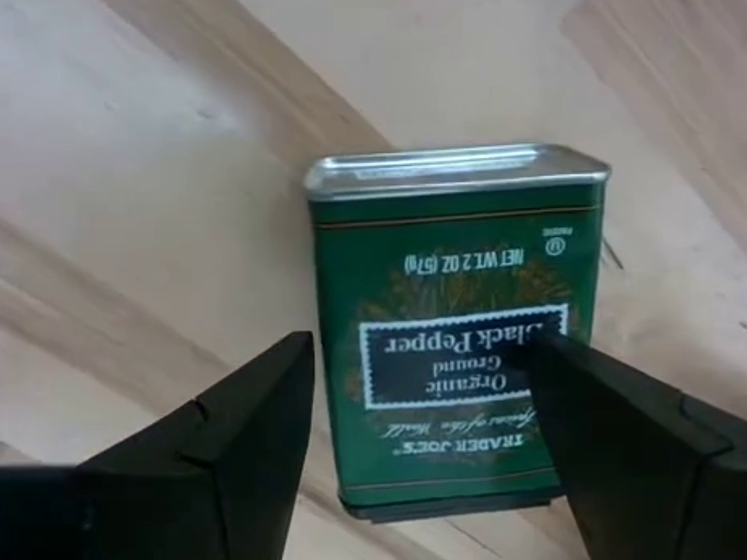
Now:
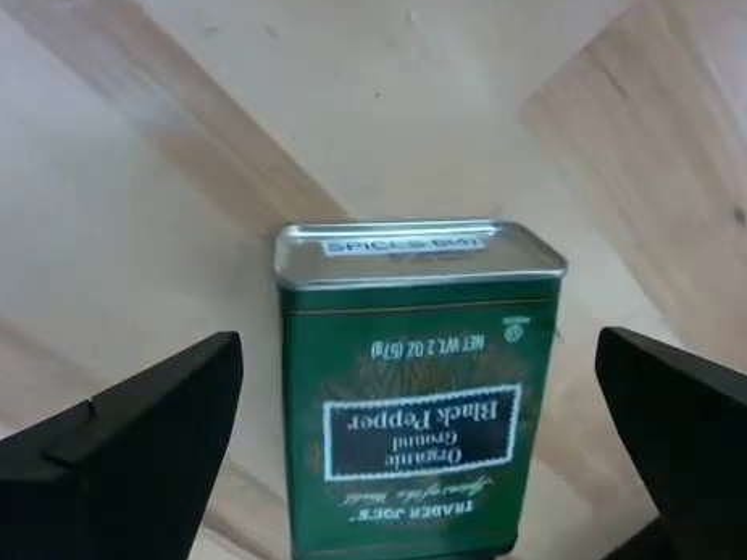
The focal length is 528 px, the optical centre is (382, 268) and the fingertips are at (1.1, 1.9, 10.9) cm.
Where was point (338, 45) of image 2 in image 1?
out of view
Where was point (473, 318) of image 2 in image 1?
[510, 230]
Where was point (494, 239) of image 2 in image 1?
[536, 161]
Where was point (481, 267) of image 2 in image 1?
[516, 175]
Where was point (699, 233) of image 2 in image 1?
out of view
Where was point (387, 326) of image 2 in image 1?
[419, 239]
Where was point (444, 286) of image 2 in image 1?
[476, 194]
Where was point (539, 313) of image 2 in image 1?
[582, 223]
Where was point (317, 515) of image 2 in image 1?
[359, 446]
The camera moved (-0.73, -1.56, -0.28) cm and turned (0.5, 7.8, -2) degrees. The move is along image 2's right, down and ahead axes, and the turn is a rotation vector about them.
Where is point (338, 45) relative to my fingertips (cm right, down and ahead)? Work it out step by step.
In image 1: out of view, so can't triangulate
Depth by eye: about 11.0 cm
Right of the camera = (x - centre x) * depth / focal length = (338 - 382) * 11.0 / 528 = -0.9 cm
Down from the camera = (y - centre y) * depth / focal length = (45 - 268) * 11.0 / 528 = -4.6 cm
Offset = (right, down, depth) - fingertips = (-0.9, -4.6, 11.0) - (1.1, 1.9, 10.9) = (-2.0, -6.5, 0.1) cm
Between the fingers? no
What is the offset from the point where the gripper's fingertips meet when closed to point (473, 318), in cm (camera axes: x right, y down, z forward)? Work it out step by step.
In image 1: (510, 230)
Lens distortion: small
With the camera's turn undone = (510, 230) rotated by (-0.5, -7.8, 2) degrees = (437, 239)
Parallax in y = 239 - 318 = -79 px
Pixels from centre = 239 - 268 = -29 px
Depth = (focal length * move down - pixels from centre * move ahead) / parallax = (528 * (-1.56) - (-29) * (-0.28)) / (-79) = (-823.68 - 8.12) / (-79) = -831.8 / (-79) = 10.5 cm
Right of the camera = (x - centre x) * depth / focal length = (473 - 382) * 10.5 / 528 = 1.8 cm
Down from the camera = (y - centre y) * depth / focal length = (318 - 268) * 10.5 / 528 = 1.0 cm
Offset = (right, down, depth) - fingertips = (1.8, 1.0, 10.5) - (1.1, 1.9, 10.9) = (0.7, -0.9, -0.4) cm
Between the fingers? yes
